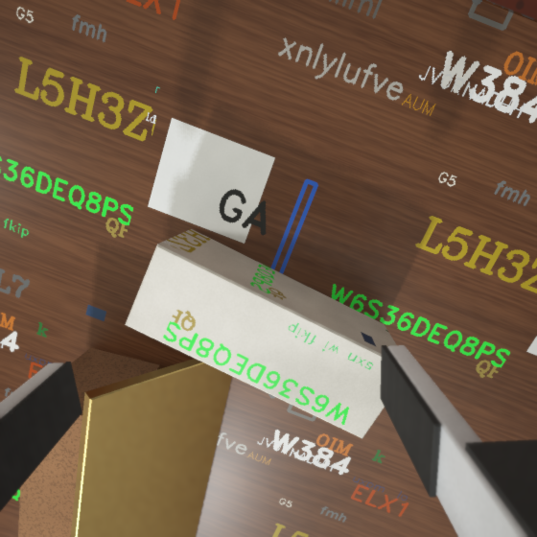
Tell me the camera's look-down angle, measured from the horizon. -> ~75 degrees
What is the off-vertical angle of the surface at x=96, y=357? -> ~0 degrees
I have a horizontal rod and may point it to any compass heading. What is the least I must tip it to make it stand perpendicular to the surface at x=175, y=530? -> ~38 degrees
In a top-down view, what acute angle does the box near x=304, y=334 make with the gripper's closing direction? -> ~30 degrees
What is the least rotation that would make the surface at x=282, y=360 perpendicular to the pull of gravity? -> ~0 degrees
